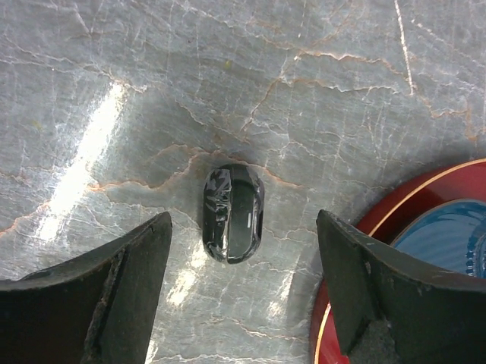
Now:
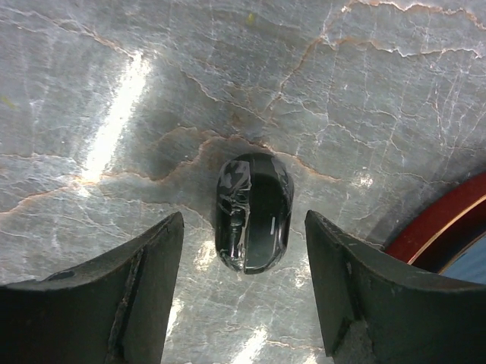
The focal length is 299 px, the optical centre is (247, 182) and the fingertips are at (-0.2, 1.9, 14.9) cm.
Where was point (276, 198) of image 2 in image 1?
[251, 198]
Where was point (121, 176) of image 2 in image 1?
[125, 184]
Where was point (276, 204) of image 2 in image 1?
[251, 202]
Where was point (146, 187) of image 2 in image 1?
[145, 194]
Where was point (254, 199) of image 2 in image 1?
[234, 199]
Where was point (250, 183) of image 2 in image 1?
[231, 186]
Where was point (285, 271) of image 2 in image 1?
[260, 265]
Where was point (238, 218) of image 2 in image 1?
[222, 214]
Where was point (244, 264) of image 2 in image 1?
[227, 253]
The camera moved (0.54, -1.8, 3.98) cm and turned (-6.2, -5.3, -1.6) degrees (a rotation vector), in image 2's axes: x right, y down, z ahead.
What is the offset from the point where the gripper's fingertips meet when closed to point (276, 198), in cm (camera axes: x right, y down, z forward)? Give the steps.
In image 1: (251, 198)
Lens distortion: small
Without the rotation = (251, 198) rotated by (6.2, 5.3, 1.6) degrees = (279, 166)
Parallax in y = 166 - 198 = -32 px
Pixels from centre = 166 - 182 = -16 px
Depth = (focal length * move down - pixels from centre * move ahead) / parallax = (299 * (-1.8) - (-16) * 3.98) / (-32) = (-538.2 - (-63.68)) / (-32) = -474.52 / (-32) = 14.8 cm
Right of the camera = (x - centre x) * depth / focal length = (276 - 247) * 14.8 / 299 = 1.4 cm
Down from the camera = (y - centre y) * depth / focal length = (198 - 182) * 14.8 / 299 = 0.8 cm
Offset = (right, down, depth) - fingertips = (1.4, 0.8, 14.8) - (-0.2, 1.9, 14.9) = (1.6, -1.1, -0.1) cm
Is that point where the fingertips would close? maybe
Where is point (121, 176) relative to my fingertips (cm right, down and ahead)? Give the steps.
In image 1: (125, 184)
Lens distortion: small
Without the rotation = (125, 184) rotated by (6.2, 5.3, 1.6) degrees = (156, 149)
Parallax in x = 156 - 121 = 35 px
Pixels from centre = 156 - 247 = -91 px
Depth = (focal length * move right - pixels from centre * move ahead) / parallax = (299 * 0.54 - (-91) * 3.98) / 35 = (161.46 - (-362.18)) / 35 = 523.64 / 35 = 15.0 cm
Right of the camera = (x - centre x) * depth / focal length = (121 - 247) * 15.0 / 299 = -6.3 cm
Down from the camera = (y - centre y) * depth / focal length = (176 - 182) * 15.0 / 299 = -0.3 cm
Offset = (right, down, depth) - fingertips = (-6.3, -0.3, 15.0) - (-0.2, 1.9, 14.9) = (-6.1, -2.2, 0.1) cm
Is that point where the fingertips would close? no
